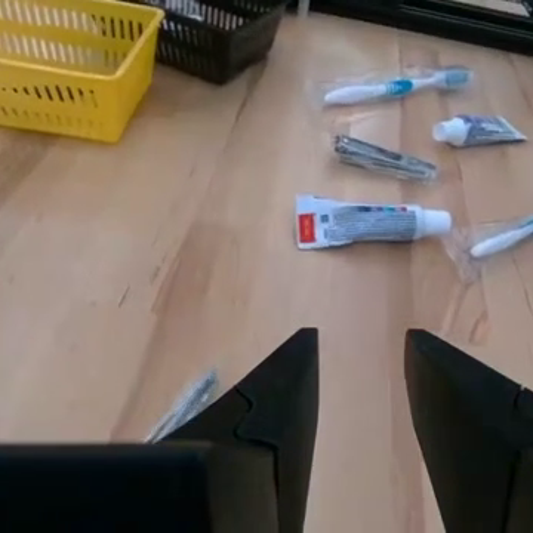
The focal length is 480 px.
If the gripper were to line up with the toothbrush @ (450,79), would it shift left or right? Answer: Hmm, right.
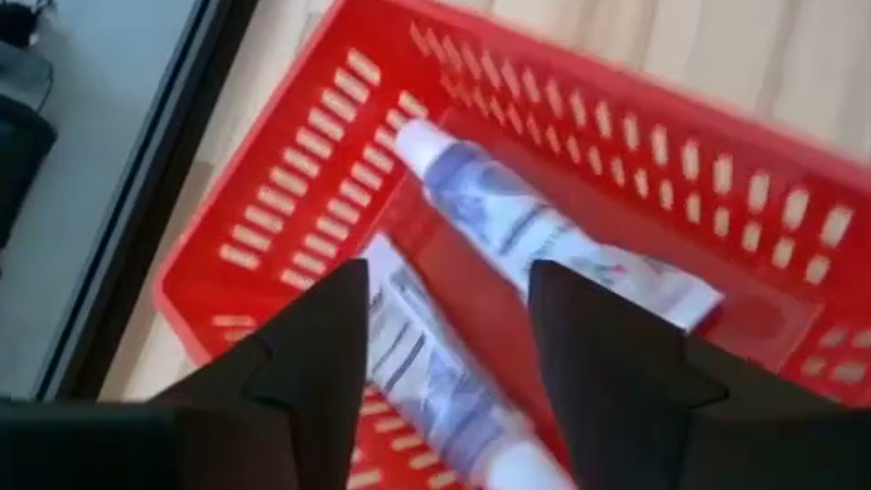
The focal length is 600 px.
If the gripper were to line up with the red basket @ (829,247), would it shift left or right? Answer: Hmm, right.
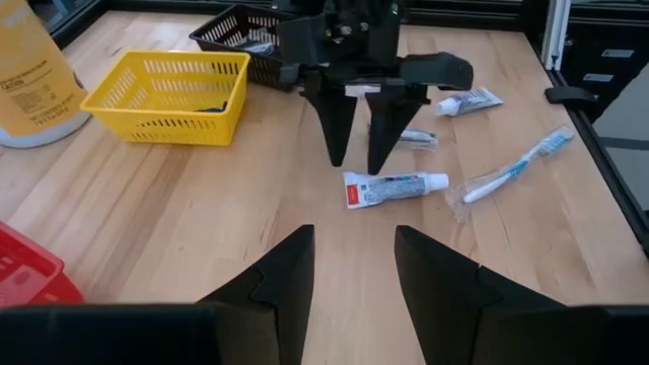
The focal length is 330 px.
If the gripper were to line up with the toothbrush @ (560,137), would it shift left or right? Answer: Hmm, right.
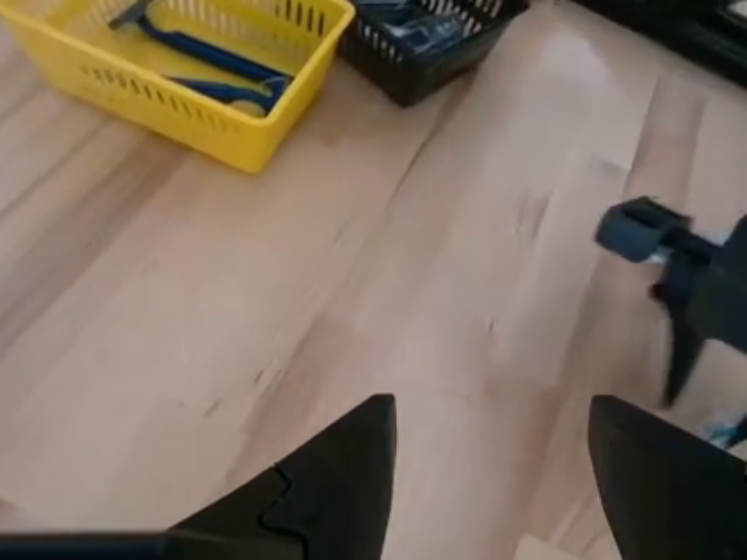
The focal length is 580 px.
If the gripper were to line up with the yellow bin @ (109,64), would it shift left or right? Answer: Hmm, left.
